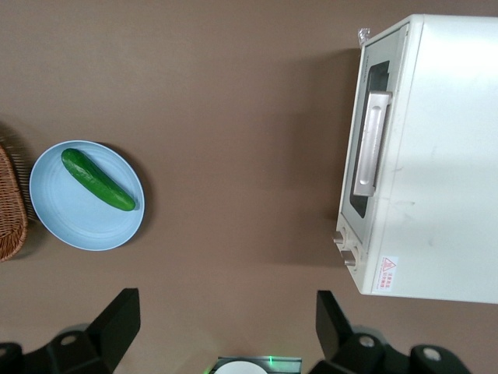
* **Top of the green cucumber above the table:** 3.9 cm
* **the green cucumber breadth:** 4.2 cm
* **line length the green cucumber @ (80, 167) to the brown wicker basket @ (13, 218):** 20.3 cm
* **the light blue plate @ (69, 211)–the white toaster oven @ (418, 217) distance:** 62.9 cm
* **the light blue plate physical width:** 22.6 cm
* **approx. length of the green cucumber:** 15.9 cm
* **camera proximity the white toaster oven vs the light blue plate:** the white toaster oven
